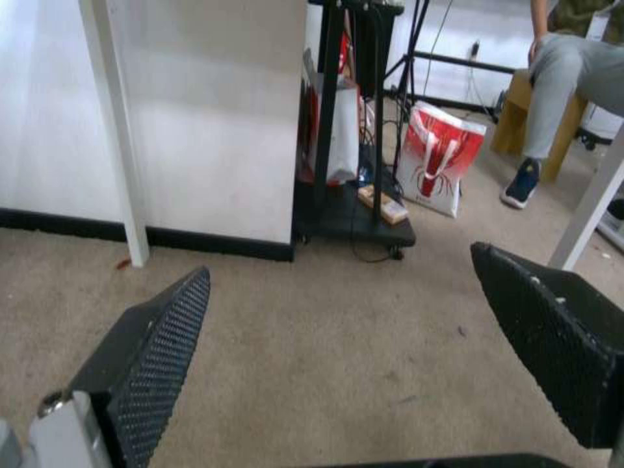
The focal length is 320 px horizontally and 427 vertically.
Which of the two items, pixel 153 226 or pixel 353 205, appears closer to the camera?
pixel 153 226

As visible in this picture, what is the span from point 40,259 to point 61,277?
95 mm

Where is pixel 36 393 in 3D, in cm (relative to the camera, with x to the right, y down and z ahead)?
(-54.3, 22.4, 61.2)

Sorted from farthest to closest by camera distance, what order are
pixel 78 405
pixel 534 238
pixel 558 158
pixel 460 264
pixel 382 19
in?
pixel 558 158
pixel 534 238
pixel 460 264
pixel 382 19
pixel 78 405

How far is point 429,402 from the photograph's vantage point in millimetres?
721

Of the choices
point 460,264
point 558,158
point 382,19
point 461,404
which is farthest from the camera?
point 558,158

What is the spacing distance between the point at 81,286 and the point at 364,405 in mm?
750

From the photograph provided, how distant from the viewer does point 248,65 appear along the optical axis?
2.517ft

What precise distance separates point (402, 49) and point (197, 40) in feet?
7.321

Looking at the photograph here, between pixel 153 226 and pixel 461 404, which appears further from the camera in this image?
pixel 153 226

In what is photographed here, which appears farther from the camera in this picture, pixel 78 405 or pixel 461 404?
pixel 461 404

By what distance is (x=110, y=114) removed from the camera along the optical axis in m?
0.704

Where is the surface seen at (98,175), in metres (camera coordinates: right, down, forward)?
(-0.600, -0.137, 0.870)

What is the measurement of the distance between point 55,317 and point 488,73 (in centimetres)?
310.7

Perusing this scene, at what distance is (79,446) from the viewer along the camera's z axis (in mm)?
60

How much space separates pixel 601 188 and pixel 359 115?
680mm

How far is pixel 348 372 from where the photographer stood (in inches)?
29.40

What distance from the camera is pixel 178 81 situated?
0.775 meters

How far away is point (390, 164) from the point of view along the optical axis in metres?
1.536

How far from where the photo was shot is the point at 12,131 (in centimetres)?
81.2

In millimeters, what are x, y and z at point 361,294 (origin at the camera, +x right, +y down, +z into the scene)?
(143, 120, 943)

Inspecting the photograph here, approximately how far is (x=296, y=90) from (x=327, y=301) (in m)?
0.435

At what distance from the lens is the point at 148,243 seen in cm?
95.0
